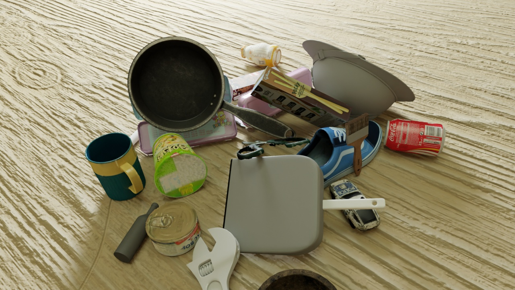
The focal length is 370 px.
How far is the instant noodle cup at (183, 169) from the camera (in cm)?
71.5
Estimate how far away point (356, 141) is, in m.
0.66
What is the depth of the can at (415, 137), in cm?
73.0
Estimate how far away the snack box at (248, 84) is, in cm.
94.6
